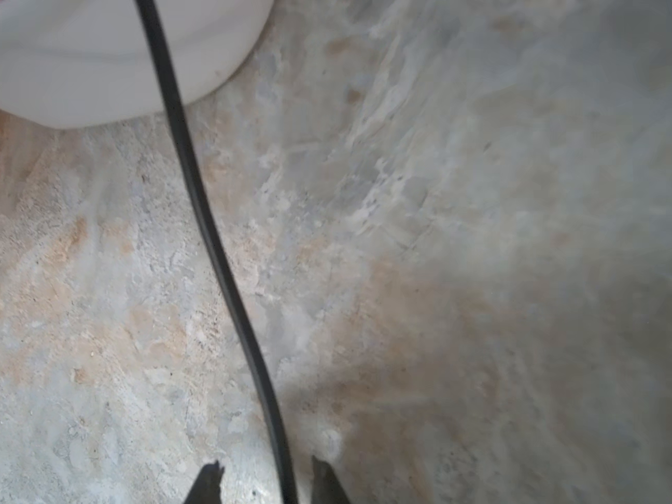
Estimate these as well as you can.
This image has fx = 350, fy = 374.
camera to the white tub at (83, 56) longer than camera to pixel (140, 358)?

No

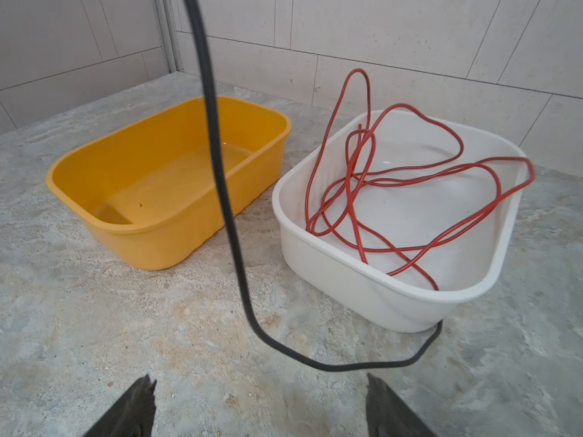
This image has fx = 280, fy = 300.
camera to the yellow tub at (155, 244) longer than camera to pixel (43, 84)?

No

